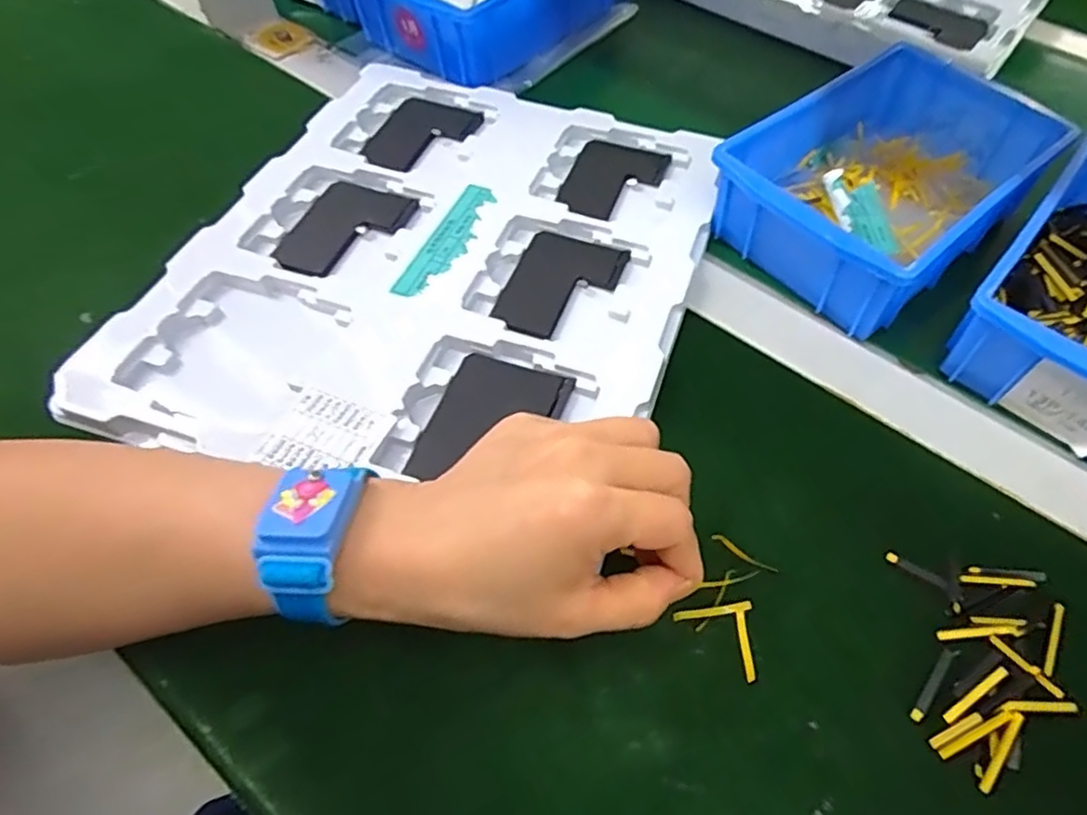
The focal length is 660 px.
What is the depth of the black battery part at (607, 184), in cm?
44.6
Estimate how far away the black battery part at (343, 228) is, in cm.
40.9
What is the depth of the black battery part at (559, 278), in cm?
38.8
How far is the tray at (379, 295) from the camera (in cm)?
39.5
